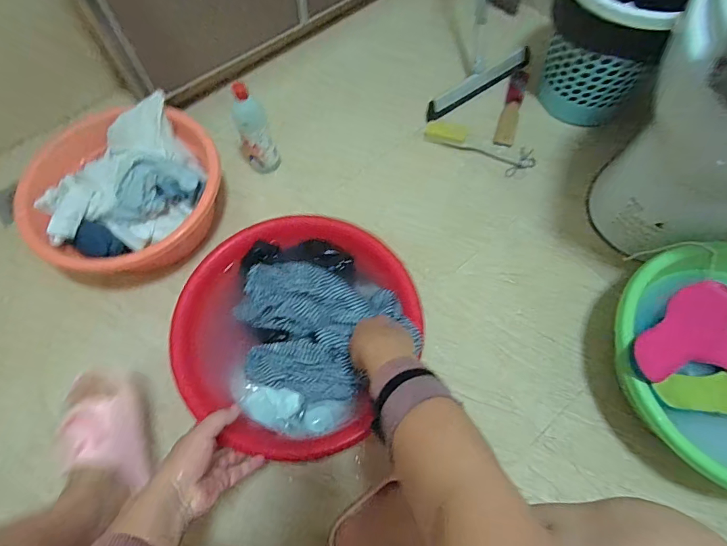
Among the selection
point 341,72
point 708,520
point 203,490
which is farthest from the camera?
point 341,72

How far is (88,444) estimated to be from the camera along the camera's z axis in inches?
21.70

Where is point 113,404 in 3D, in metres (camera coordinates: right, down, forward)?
(-0.345, 0.182, 0.581)

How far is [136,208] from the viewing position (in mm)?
727

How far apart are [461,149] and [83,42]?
2.847 feet

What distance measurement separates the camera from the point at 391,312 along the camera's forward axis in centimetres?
63.8

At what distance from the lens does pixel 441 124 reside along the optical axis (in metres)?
0.896

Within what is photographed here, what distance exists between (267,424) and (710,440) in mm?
644

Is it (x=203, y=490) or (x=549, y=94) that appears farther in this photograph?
(x=549, y=94)

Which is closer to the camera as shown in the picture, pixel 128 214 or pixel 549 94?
pixel 128 214

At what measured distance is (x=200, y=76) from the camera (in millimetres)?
907

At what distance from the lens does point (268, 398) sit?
1.965 ft

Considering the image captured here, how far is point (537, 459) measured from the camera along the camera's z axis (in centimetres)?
64.9

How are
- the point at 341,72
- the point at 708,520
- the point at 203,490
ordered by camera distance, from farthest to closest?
the point at 341,72 → the point at 708,520 → the point at 203,490

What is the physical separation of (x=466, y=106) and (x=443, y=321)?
1.618 feet

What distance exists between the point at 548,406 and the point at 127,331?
750mm

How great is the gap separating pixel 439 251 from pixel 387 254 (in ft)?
0.544

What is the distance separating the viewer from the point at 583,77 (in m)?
0.798

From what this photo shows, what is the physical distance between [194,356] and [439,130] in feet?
2.151

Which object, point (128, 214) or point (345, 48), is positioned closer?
point (128, 214)

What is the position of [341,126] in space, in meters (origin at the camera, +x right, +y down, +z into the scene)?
(-0.046, -0.320, 0.911)

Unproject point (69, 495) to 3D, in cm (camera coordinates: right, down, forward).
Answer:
(-36.5, 27.7, 52.3)

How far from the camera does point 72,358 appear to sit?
756mm
